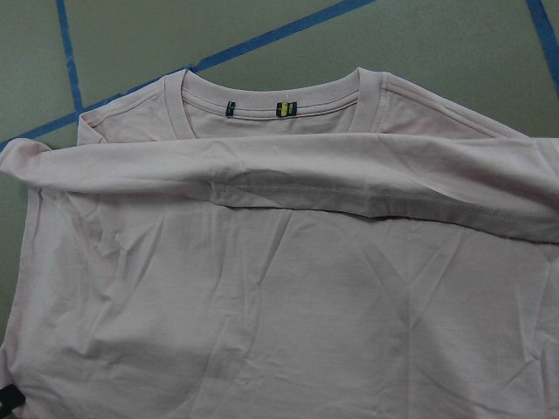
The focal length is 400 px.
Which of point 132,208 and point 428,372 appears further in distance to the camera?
point 132,208

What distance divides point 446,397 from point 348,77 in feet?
0.804

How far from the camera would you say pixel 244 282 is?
329 mm

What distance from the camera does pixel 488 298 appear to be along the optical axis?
27.6 centimetres

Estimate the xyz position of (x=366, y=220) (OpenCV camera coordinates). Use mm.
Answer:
(65, 9, 304)

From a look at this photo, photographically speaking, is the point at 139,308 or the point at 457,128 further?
the point at 139,308

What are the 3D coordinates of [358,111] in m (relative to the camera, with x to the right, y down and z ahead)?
(0.060, -0.075, 0.312)

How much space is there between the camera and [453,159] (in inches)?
11.22

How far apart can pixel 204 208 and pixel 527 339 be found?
0.254m

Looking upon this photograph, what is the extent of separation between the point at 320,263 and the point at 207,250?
0.313 feet

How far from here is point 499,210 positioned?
0.911 ft

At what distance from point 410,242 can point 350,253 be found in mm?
44

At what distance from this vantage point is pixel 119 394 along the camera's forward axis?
350 millimetres

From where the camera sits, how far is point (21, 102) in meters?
0.414

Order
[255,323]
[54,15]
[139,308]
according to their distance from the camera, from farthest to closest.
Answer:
[54,15] > [139,308] > [255,323]

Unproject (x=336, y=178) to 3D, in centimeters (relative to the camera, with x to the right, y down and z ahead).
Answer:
(4.3, -2.3, 31.3)

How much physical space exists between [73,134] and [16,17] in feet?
0.523

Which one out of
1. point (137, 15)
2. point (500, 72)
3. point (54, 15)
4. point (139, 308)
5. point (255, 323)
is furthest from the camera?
point (54, 15)

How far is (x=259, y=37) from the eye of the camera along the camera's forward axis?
1.119ft

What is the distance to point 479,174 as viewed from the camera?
0.922 ft

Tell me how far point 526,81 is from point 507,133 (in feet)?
0.127

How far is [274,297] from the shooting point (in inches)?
12.63
